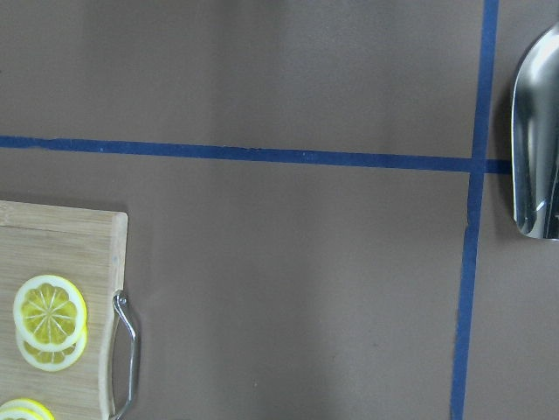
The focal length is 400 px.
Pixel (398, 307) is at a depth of 299 millimetres.
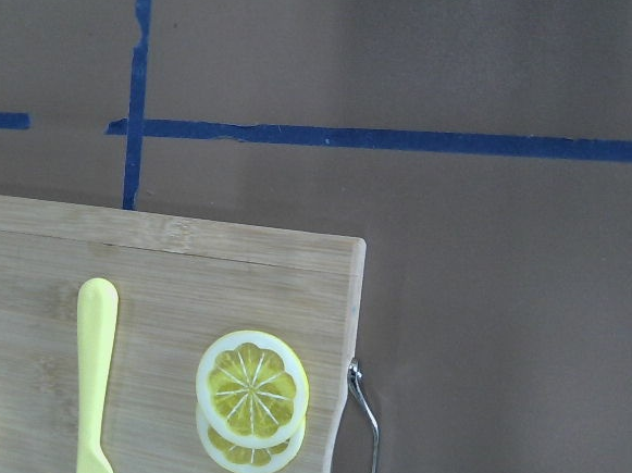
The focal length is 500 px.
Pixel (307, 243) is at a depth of 249 millimetres.
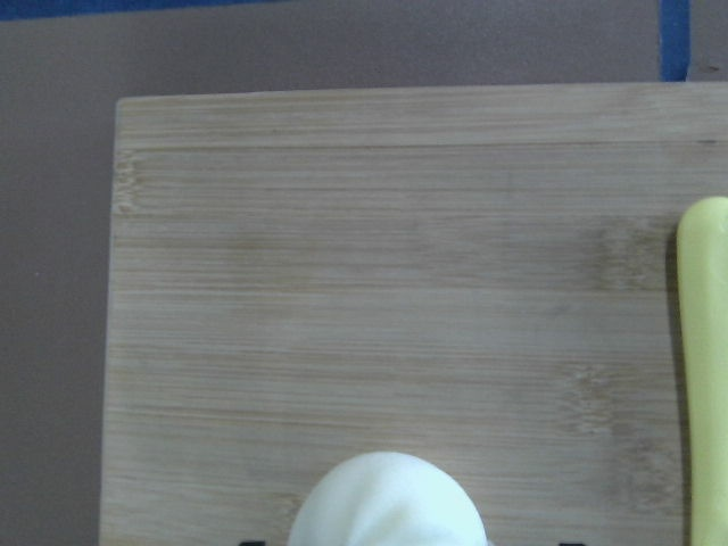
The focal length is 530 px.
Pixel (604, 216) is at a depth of 165 millimetres.
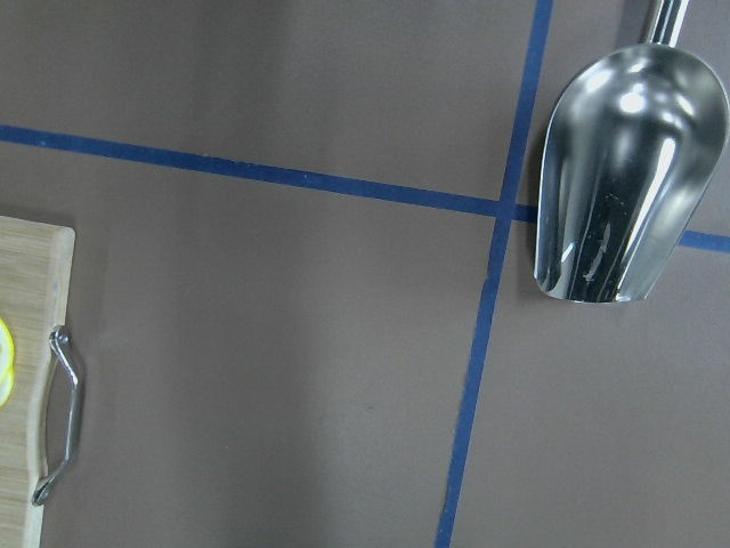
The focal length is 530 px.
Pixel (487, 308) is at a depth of 332 millimetres.
